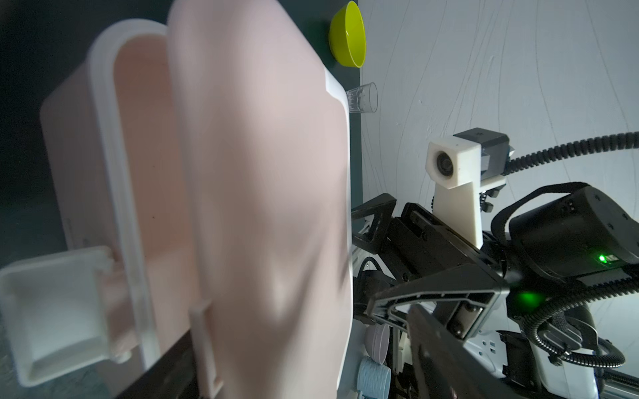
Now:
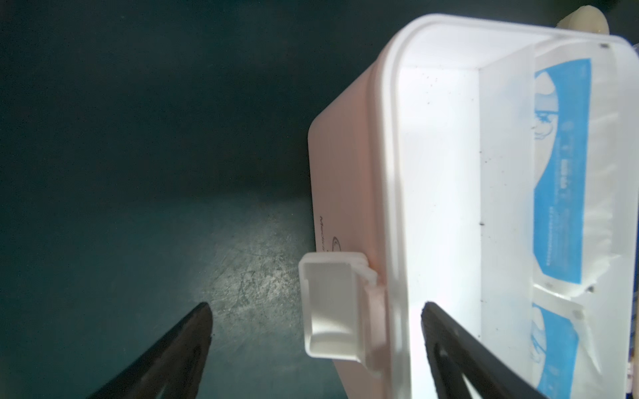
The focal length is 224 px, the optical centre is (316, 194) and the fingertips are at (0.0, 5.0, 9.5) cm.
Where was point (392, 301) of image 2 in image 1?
[130, 281]
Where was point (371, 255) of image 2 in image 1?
[115, 246]
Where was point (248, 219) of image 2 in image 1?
out of view
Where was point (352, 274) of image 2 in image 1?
[88, 270]
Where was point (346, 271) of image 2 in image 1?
[80, 268]
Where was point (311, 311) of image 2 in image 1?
[26, 332]
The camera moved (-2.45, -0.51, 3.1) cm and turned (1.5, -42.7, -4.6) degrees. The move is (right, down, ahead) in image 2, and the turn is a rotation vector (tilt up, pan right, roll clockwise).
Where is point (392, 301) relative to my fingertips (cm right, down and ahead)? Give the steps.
Same point in image 1: (130, 281)
Lens distortion: small
With the camera's turn undone = (130, 281) rotated by (-1.5, 42.7, 4.6) degrees = (322, 261)
Disparity in x = 322 - 392 = -70 px
Pixels from centre = 322 - 316 = 6 px
Depth = (focal length * move right - pixels from centre * move ahead) / disparity = (224 * (-2.45) - 6 * 3.1) / (-70) = (-548.8 - 18.6) / (-70) = -567.4 / (-70) = 8.1 cm
Right of the camera ~ 2.8 cm
Down from the camera ~ 3.6 cm
From the fingertips = (right, down, depth) - fingertips = (2.8, 3.6, 8.1) - (0.0, 5.0, 9.5) = (2.8, -1.4, -1.4) cm
Would the fingertips close on that exact spot? no
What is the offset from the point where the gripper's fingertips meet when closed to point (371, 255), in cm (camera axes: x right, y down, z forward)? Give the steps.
Same point in image 1: (115, 246)
Lens distortion: small
With the camera's turn undone = (115, 246) rotated by (-1.5, 42.7, 4.6) degrees = (316, 232)
Disparity in x = 316 - 371 = -55 px
Pixels from centre = 316 - 316 = 0 px
Depth = (focal length * move right - pixels from centre * move ahead) / disparity = (224 * (-2.45) - 0 * 3.1) / (-55) = (-548.8 - 0) / (-55) = -548.8 / (-55) = 10.0 cm
Right of the camera = (x - centre x) * depth / focal length = (371 - 316) * 10.0 / 224 = 2.5 cm
Down from the camera = (y - centre y) * depth / focal length = (255 - 194) * 10.0 / 224 = 2.7 cm
From the fingertips = (right, down, depth) - fingertips = (2.5, 2.7, 10.0) - (0.0, 5.0, 9.5) = (2.5, -2.3, 0.5) cm
Would the fingertips close on that exact spot? no
